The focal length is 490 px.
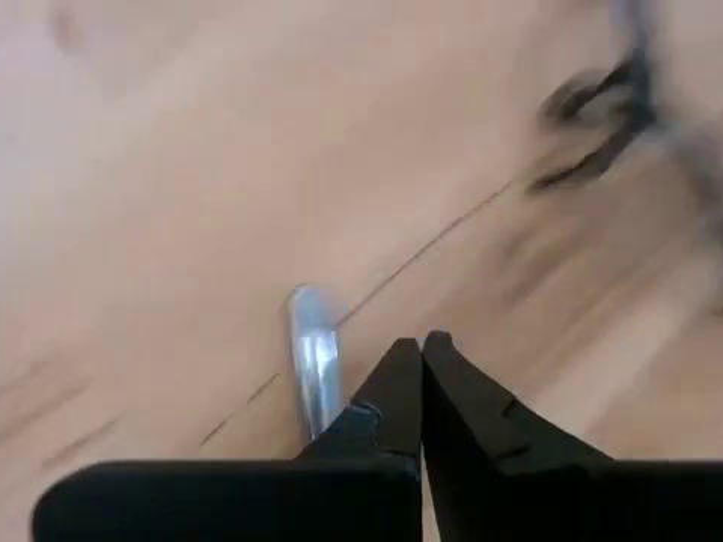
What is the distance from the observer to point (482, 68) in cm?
16.8

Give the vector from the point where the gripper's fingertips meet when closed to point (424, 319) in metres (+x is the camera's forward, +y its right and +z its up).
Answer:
(0.043, 0.007, 0.005)

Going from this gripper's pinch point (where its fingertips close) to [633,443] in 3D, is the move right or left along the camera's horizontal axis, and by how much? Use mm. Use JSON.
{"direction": "right", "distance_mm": 74}

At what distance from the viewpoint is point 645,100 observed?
0.172 meters

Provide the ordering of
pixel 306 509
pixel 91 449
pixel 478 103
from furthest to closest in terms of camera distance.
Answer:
pixel 478 103 → pixel 91 449 → pixel 306 509

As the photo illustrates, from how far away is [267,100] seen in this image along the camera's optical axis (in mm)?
159

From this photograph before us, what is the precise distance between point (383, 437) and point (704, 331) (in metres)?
0.148

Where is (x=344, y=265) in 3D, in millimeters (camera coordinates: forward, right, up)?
(152, -5, 2)

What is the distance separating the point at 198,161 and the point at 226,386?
0.069m

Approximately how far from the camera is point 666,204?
0.166 m

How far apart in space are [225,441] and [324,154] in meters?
0.092

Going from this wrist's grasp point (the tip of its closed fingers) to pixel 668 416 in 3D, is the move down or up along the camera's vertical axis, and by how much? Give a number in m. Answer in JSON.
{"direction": "down", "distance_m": 0.027}

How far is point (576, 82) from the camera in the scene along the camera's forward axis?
17.1cm

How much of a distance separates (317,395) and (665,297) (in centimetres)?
11.9

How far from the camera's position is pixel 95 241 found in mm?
146

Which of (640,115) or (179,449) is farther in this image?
(640,115)

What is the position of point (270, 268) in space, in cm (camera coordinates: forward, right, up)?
(15.0, -2.8, 0.1)

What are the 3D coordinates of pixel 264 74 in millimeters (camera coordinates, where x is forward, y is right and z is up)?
(160, -32, 64)

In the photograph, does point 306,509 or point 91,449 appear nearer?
point 306,509

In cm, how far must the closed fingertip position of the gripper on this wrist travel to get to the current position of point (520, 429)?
4.6

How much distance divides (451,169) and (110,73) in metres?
0.113

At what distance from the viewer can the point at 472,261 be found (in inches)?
6.15

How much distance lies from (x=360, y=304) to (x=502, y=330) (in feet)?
0.149

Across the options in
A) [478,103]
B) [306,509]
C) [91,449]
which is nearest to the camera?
[306,509]

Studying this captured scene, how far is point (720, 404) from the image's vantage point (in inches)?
6.13

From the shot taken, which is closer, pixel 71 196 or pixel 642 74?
pixel 71 196

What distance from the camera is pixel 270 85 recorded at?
0.524 feet
